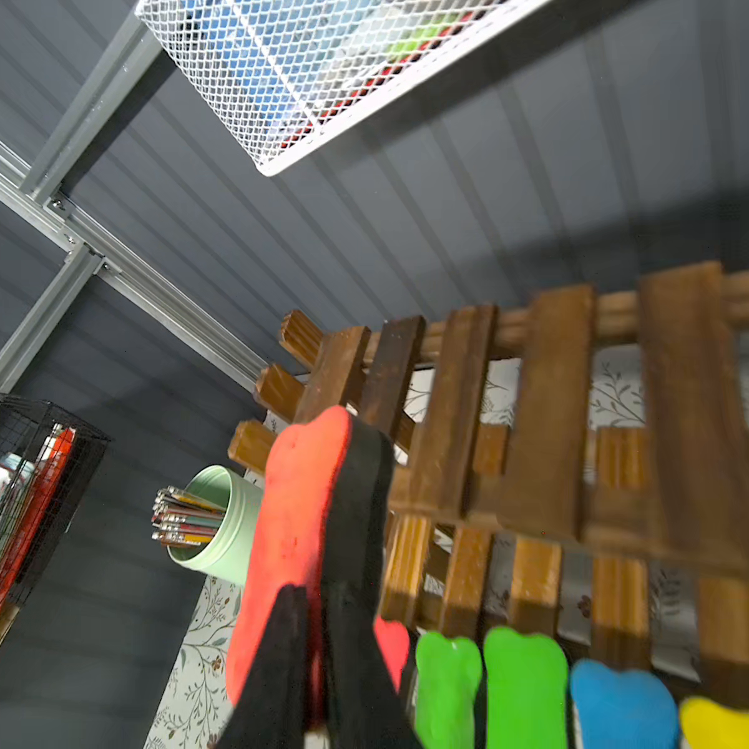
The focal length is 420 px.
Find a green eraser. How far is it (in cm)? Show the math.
Location: (447, 659)
Endpoints: (418, 690), (477, 691)
Span in the image = sqrt((477 - 418)**2 + (691 - 690)**2) = 59 px
Physical span ~ 3.2 cm
Distance = focal length * physical span / span in the image = 420 * 3.2 / 59 = 22.8 cm
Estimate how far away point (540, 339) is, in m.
0.182
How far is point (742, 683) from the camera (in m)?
0.179
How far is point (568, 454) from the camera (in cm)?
15.1
